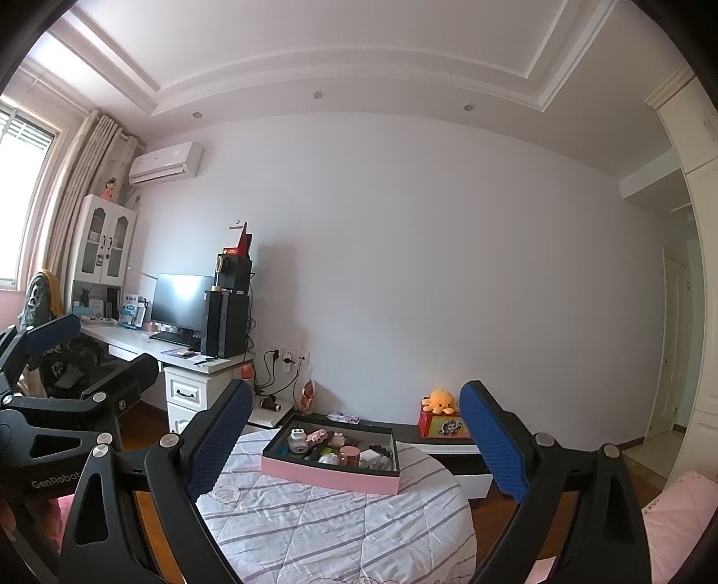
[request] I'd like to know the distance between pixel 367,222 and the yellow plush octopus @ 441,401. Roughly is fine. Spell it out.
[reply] One hundred seventeen centimetres
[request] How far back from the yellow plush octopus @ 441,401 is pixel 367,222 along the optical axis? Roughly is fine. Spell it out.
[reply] Twenty-nine centimetres
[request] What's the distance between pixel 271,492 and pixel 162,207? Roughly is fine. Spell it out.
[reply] Two hundred thirty-nine centimetres
